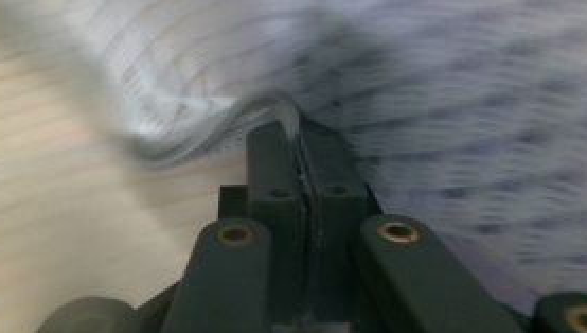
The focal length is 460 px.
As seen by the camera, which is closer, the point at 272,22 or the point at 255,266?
the point at 255,266

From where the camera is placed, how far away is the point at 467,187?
11.1 cm

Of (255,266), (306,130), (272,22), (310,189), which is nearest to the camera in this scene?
(255,266)

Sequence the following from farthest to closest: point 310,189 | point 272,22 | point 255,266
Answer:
point 272,22 → point 310,189 → point 255,266

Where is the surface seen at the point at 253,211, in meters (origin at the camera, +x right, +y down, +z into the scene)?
(-0.007, 0.008, 0.080)

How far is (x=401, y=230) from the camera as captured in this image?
7.5 cm

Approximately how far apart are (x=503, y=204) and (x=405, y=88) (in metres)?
0.04

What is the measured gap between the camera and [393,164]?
0.12m

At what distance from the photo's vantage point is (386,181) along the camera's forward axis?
0.12 metres

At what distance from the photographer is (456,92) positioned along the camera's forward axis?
117 mm

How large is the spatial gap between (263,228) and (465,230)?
0.06m

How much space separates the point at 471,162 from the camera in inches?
4.38

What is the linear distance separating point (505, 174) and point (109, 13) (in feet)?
0.43

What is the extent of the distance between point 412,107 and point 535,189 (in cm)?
3.3

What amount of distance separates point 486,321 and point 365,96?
0.07 m

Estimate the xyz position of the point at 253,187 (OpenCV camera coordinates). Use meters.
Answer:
(-0.007, 0.004, 0.084)

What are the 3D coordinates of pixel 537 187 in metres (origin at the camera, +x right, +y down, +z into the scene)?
(0.054, 0.004, 0.108)

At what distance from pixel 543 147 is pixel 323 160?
0.175 ft

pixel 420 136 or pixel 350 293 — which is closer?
pixel 350 293

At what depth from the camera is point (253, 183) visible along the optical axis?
0.278 feet

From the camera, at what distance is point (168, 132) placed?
13.7cm

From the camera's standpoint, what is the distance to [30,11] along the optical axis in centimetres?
14.7
